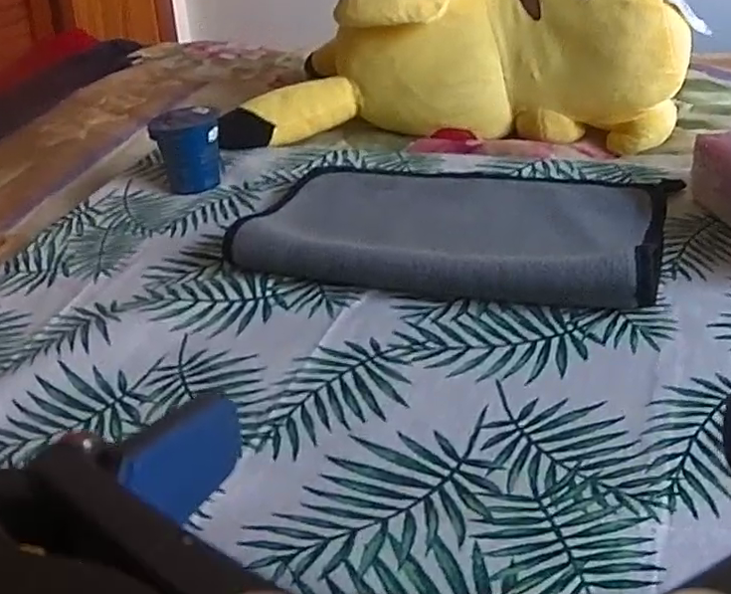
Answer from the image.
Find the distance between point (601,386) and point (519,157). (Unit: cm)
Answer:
31.6 cm.
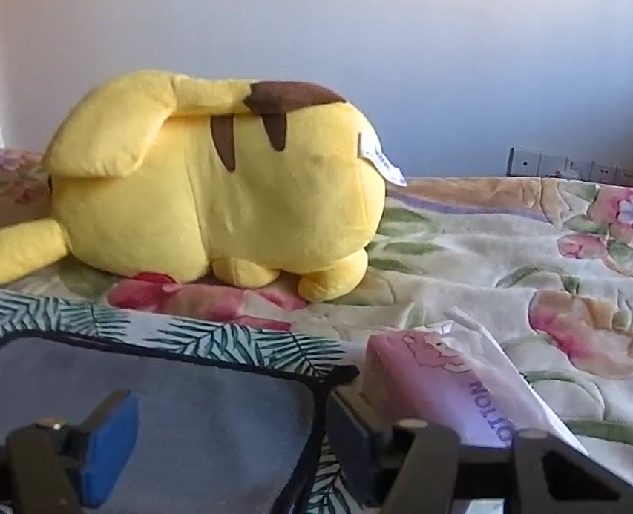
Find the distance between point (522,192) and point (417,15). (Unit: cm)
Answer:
78.4 cm.
